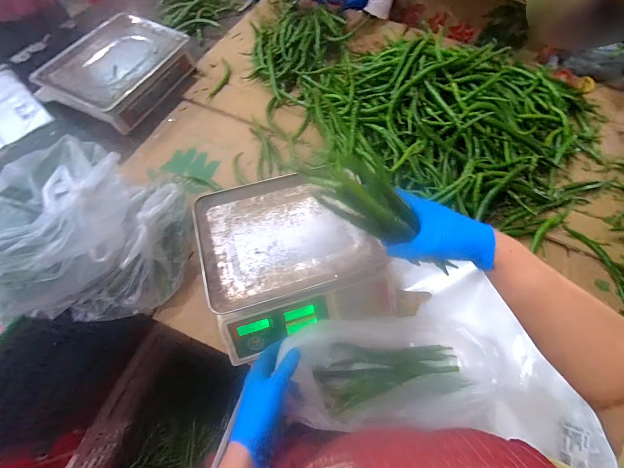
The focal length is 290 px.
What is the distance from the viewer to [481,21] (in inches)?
40.03

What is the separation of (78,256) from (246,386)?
338 millimetres

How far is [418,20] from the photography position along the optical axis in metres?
1.11

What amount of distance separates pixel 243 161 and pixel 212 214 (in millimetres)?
223

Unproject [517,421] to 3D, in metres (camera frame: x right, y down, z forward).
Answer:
(0.366, 0.334, 0.523)

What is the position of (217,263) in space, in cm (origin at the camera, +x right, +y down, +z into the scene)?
(-16.6, 5.1, 51.4)

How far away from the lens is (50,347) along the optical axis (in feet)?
2.44

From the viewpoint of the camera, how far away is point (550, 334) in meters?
0.33

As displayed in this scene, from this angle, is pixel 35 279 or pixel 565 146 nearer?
pixel 35 279

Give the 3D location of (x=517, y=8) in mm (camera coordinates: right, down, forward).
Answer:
(664, -729, 948)

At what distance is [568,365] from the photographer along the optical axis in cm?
32.9

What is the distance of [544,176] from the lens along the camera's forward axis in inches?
28.39

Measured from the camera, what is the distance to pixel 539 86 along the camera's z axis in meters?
0.85

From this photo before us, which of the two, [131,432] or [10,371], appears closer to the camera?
[10,371]

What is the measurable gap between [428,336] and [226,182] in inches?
21.81

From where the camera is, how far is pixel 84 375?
90.1 centimetres

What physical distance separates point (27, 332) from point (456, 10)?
61.55 inches

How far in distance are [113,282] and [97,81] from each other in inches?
21.29

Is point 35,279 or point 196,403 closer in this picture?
point 35,279

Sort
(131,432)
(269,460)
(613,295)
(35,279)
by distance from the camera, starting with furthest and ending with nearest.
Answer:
(131,432) > (613,295) > (35,279) > (269,460)

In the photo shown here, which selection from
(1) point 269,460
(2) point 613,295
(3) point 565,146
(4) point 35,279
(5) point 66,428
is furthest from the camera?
(5) point 66,428

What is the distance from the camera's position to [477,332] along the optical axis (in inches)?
22.73

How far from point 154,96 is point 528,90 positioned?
3.509ft
